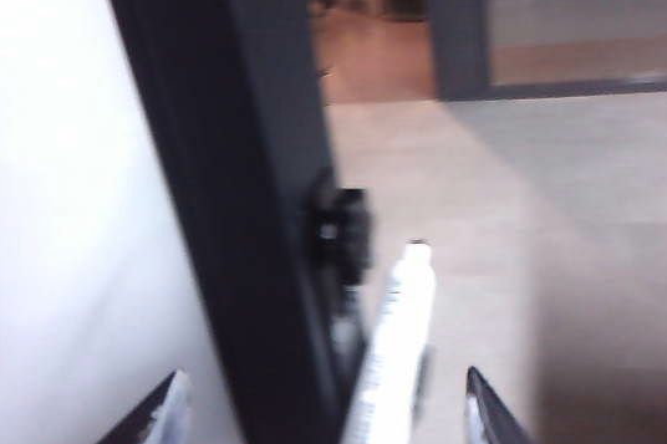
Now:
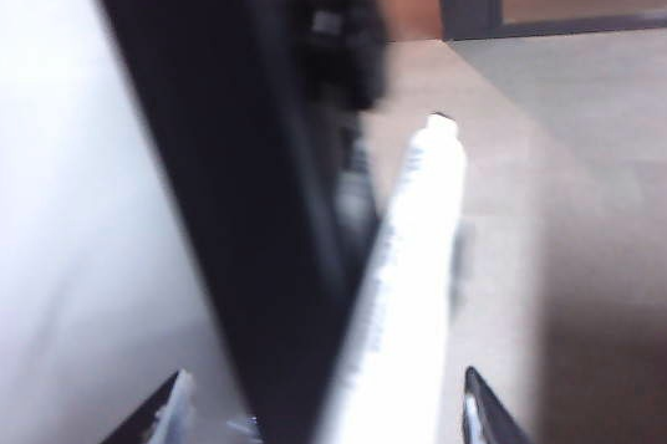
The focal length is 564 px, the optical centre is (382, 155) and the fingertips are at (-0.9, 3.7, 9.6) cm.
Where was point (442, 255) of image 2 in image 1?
[409, 381]
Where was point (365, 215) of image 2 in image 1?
[354, 337]
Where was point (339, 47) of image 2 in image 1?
[338, 247]
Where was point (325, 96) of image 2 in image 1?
[326, 268]
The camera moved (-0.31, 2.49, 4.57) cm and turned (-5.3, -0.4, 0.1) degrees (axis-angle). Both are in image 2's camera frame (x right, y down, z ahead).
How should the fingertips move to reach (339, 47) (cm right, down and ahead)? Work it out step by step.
Match in image 1: (338, 247)
Lens distortion: small
With the camera's turn undone = (338, 247) rotated by (5.3, 0.4, -0.1) degrees = (343, 194)
Parallax in y = 194 - 47 = 147 px
Pixels from centre = 194 - 155 = 39 px
Depth = (focal length · move down - pixels from centre · move ahead) / parallax = (564 · 2.49 - 39 · 4.57) / 147 = (1404.36 - 178.23) / 147 = 1226.13 / 147 = 8.3 cm
Right of the camera = (x - centre x) · depth / focal length = (339 - 382) · 8.3 / 564 = -0.6 cm
Down from the camera = (y - centre y) · depth / focal length = (47 - 155) · 8.3 / 564 = -1.6 cm
From the fingertips = (right, down, depth) - fingertips = (-0.6, -1.6, 8.3) - (-0.9, 3.7, 9.6) = (0.3, -5.3, -1.3) cm
Between the fingers? no
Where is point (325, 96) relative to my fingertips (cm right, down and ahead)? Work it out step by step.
Match in image 1: (326, 268)
Lens distortion: small
With the camera's turn undone = (326, 268) rotated by (5.3, 0.4, -0.1) degrees = (331, 215)
Parallax in y = 215 - 96 = 119 px
Pixels from centre = 215 - 155 = 60 px
Depth = (focal length · move down - pixels from centre · move ahead) / parallax = (564 · 2.49 - 60 · 4.57) / 119 = (1404.36 - 274.2) / 119 = 1130.16 / 119 = 9.5 cm
Right of the camera = (x - centre x) · depth / focal length = (325 - 382) · 9.5 / 564 = -1.0 cm
Down from the camera = (y - centre y) · depth / focal length = (96 - 155) · 9.5 / 564 = -1.0 cm
From the fingertips = (right, down, depth) - fingertips = (-1.0, -1.0, 9.5) - (-0.9, 3.7, 9.6) = (-0.1, -4.7, -0.1) cm
Between the fingers? no
